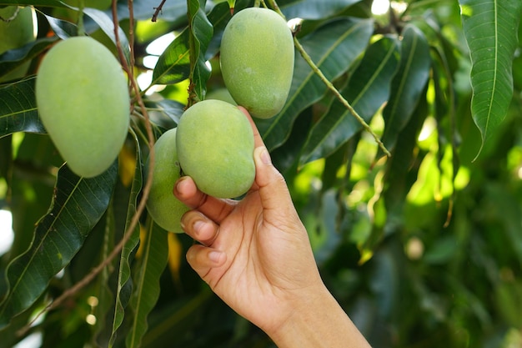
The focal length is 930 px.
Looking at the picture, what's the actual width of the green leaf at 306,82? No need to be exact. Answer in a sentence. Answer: The green leaf at 306,82 measures 4 cm across.
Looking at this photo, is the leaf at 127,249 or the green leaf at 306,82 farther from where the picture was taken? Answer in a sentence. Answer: In terms of distance to the camera, between the leaf at 127,249 and the green leaf at 306,82 the larger belongs to the green leaf.
